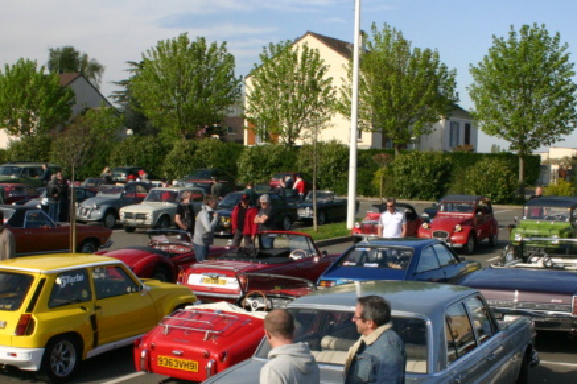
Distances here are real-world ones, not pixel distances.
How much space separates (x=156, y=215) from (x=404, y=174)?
19.9 m

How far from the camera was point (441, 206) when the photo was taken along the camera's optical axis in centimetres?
2298

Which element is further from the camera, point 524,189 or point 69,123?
point 69,123

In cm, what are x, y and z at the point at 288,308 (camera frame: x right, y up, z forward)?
(0, -96, 643)

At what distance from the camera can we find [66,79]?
75.2 meters

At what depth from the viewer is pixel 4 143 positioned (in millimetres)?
71507

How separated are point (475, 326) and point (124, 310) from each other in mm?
4535

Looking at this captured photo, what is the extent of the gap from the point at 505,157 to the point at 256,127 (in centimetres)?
1586

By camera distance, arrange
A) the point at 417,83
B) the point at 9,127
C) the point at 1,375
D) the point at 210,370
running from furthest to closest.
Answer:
the point at 9,127 > the point at 417,83 > the point at 1,375 > the point at 210,370

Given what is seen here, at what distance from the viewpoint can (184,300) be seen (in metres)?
10.4

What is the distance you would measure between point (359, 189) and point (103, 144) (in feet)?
54.6

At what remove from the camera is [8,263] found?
920 centimetres

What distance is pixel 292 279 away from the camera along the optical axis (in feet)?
34.9

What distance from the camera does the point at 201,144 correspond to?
4815 cm

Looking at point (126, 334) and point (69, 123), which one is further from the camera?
point (69, 123)

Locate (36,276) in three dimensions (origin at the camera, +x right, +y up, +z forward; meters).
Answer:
(-2.81, -0.94, 8.78)

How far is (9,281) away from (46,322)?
813 millimetres

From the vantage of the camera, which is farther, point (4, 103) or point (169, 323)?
point (4, 103)

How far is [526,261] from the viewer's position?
486 inches

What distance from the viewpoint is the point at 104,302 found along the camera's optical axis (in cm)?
929

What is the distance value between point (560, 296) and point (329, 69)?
152 ft

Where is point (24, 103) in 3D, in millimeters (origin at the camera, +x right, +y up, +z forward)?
(-17885, 5952, 54211)

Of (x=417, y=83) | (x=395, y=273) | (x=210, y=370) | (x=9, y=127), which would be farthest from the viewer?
(x=9, y=127)
